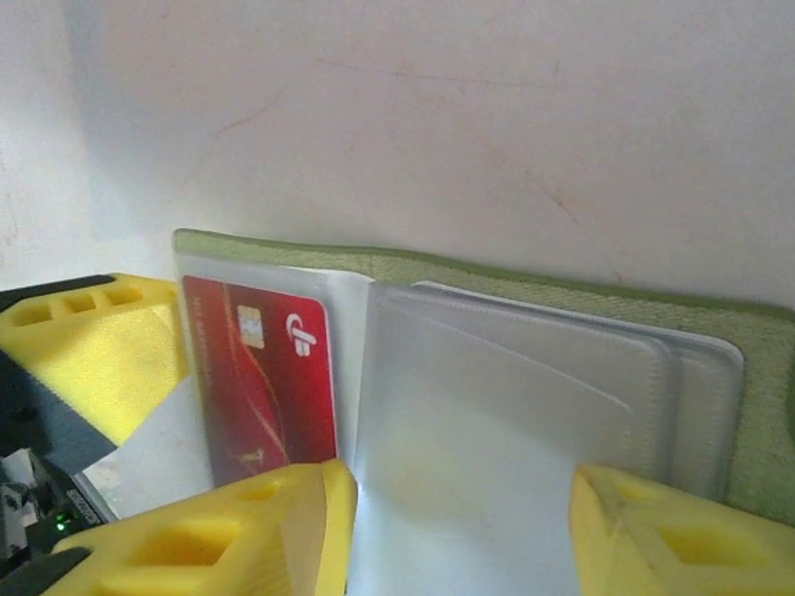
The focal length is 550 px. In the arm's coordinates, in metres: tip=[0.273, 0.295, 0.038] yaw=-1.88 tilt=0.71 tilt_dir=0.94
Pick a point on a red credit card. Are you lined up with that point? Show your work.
Red credit card: at (259, 340)
Spot straight below the gripper: (514, 441)
Gap right in the picture ≈ -0.069 m
Gap up in the picture ≈ 0.009 m
Picture right, in the arm's axes = (cos(yaw), sin(yaw)) = (cos(-1.88), sin(-1.88)) = (-0.304, -0.953)
Picture up, in the arm's axes = (-sin(yaw), cos(yaw)) = (0.953, -0.304)
Move = gap right × picture right + gap up × picture up = -0.069 × (-0.304, -0.953) + 0.009 × (0.953, -0.304) = (0.030, 0.063) m
Goal = tip + move = (0.273, 0.295) + (0.030, 0.063) = (0.303, 0.358) m
Distance to move = √(0.030² + 0.063²) = 0.070 m
Lined up (within 0.02 m)? 0.070 ≥ 0.02, so no
